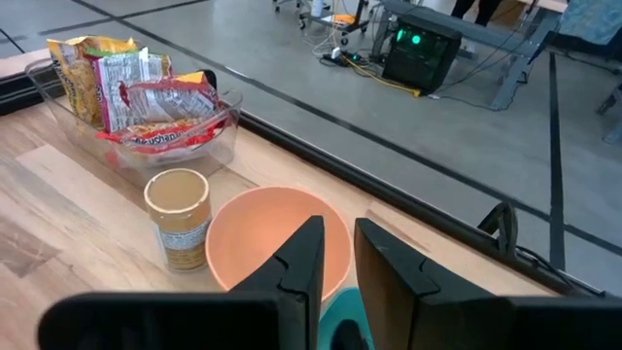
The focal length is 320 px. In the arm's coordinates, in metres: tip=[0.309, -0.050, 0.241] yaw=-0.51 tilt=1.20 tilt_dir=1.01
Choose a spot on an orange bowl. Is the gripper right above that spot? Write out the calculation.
Orange bowl: pixel (259, 218)
Where the gripper would land: below the picture
Error right in the picture ~ -0.047 m
Error up in the picture ~ 0.180 m
Picture right, in the arm's axes = (cos(yaw), sin(yaw)) = (cos(-0.51), sin(-0.51)) = (0.873, -0.488)
Picture up, in the arm's axes = (-sin(yaw), cos(yaw)) = (0.488, 0.873)
Move = error right * picture right + error up * picture up = -0.047 * (0.873, -0.488) + 0.180 * (0.488, 0.873) = (0.047, 0.180) m
New position = tip + move = (0.309, -0.050) + (0.047, 0.180) = (0.356, 0.130) m
Distance to move = sqrt(0.047**2 + 0.180**2) = 0.186 m
Lined up (within 0.02 m)? 0.186 >= 0.02, so no
